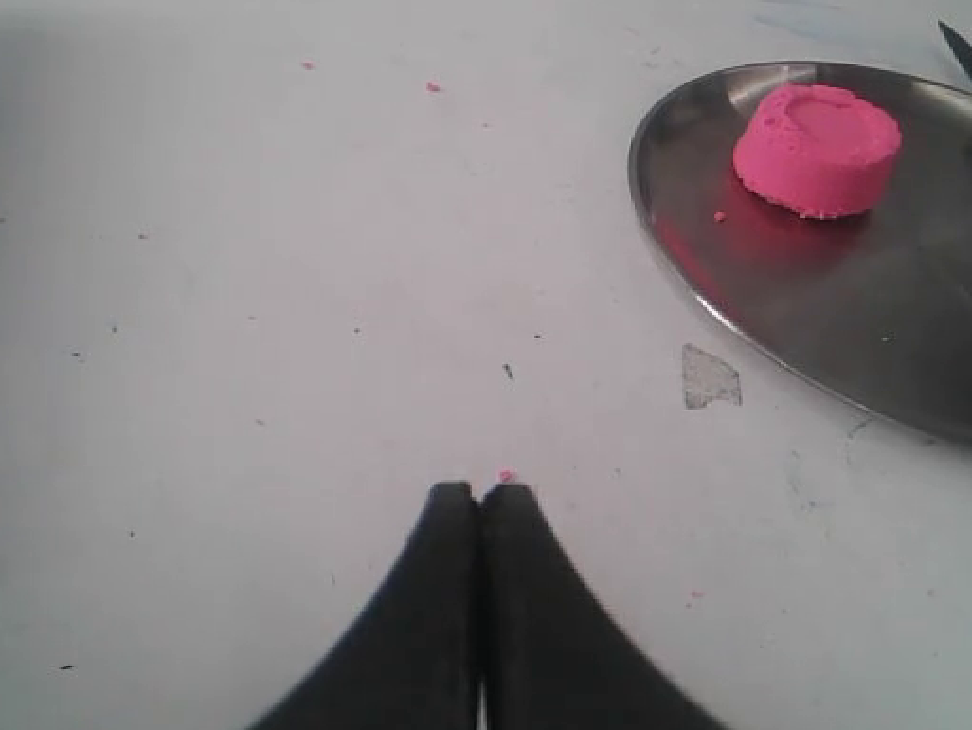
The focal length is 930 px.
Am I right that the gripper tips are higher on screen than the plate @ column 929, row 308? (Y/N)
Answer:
N.
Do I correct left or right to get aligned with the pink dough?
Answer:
Pretty sure it's right.
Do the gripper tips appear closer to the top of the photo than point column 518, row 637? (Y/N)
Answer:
Y.
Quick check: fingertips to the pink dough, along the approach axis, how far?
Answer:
Still 11.5in.
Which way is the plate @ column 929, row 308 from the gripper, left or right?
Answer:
It's right for the plate.
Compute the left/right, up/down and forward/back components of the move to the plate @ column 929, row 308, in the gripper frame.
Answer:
It's 7.2in to the right, 2.5in down and 9.9in forward in the gripper's frame.
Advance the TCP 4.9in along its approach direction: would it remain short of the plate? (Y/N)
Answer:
Y
